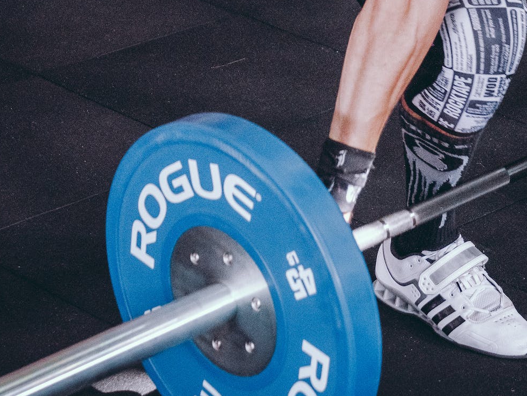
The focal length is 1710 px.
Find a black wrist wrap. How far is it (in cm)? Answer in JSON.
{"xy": [343, 172], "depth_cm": 191.6}
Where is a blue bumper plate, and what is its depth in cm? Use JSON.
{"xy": [290, 267], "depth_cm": 181.3}
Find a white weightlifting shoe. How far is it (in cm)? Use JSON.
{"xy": [456, 299], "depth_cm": 226.3}
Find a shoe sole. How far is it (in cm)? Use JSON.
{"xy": [414, 311], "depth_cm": 232.0}
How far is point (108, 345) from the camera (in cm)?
181.9
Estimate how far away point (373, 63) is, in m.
1.897
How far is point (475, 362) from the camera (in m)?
2.239
